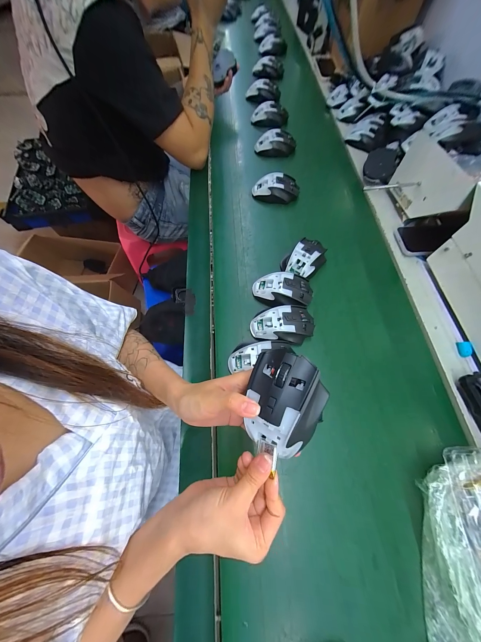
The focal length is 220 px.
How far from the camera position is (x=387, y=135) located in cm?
63.3

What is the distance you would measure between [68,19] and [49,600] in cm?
78.4

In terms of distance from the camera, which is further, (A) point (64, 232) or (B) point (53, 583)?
(A) point (64, 232)

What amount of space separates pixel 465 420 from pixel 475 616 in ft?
0.741

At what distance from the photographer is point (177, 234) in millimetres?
860

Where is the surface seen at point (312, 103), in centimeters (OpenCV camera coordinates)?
(24.1, -73.2, 75.5)

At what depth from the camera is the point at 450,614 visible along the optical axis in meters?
0.257

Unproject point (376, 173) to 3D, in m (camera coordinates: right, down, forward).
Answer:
(0.348, -0.378, 0.573)

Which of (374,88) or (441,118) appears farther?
(441,118)

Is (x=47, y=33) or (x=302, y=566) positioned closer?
(x=302, y=566)

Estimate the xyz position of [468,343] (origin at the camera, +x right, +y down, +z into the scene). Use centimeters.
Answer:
(40.7, 4.0, 40.1)

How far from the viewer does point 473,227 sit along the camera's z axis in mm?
385

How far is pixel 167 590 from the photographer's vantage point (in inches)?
33.88

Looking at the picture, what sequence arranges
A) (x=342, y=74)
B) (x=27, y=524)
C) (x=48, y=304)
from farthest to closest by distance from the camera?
1. (x=342, y=74)
2. (x=48, y=304)
3. (x=27, y=524)

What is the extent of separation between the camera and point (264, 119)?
0.728m

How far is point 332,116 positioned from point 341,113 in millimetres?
43

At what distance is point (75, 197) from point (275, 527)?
1.676 metres

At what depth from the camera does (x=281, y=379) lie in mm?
200

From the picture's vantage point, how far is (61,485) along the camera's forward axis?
18.9cm

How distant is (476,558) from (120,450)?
439mm

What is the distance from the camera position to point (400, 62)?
2.147 ft

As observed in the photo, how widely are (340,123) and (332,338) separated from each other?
0.710 metres

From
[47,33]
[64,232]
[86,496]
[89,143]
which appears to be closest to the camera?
[86,496]
